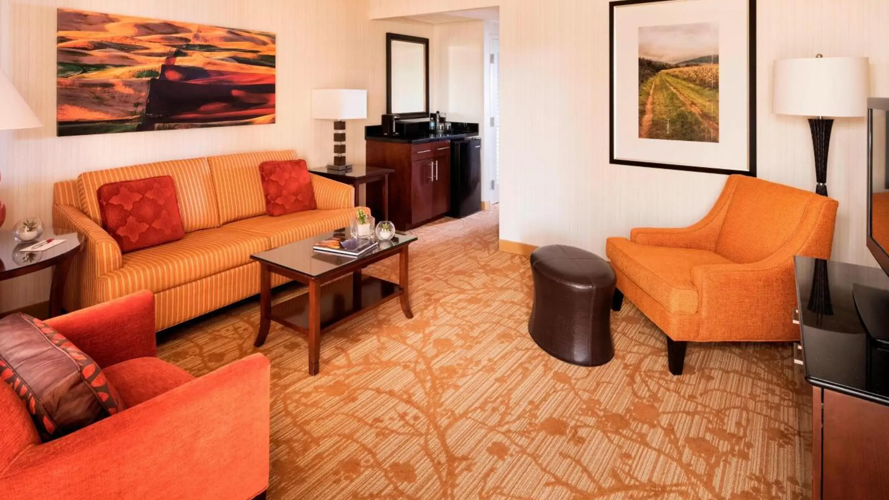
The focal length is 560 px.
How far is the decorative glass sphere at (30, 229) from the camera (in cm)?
303.7
